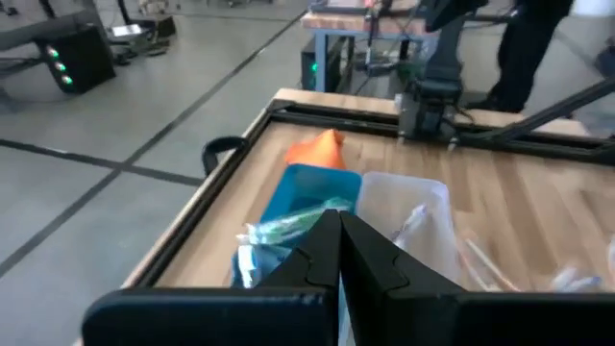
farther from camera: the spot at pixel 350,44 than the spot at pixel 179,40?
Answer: no
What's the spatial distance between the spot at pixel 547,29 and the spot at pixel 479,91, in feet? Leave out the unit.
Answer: 4.1
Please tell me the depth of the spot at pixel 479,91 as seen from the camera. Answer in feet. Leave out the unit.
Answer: 8.9
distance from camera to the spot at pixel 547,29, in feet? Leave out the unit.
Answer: 4.9
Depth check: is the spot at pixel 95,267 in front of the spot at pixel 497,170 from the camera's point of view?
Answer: no
